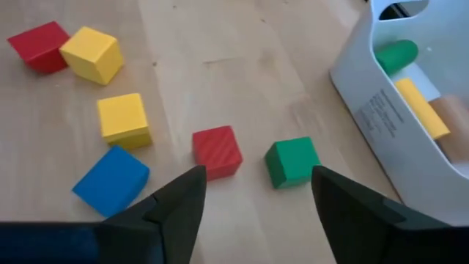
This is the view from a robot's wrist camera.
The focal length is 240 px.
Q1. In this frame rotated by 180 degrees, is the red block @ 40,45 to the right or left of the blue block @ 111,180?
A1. right

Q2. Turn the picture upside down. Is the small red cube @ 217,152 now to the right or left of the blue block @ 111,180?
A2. left

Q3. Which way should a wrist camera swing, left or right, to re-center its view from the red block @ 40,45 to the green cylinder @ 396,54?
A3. right

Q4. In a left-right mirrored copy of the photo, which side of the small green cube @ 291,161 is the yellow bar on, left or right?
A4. left

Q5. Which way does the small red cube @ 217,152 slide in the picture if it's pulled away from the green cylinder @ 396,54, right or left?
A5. left

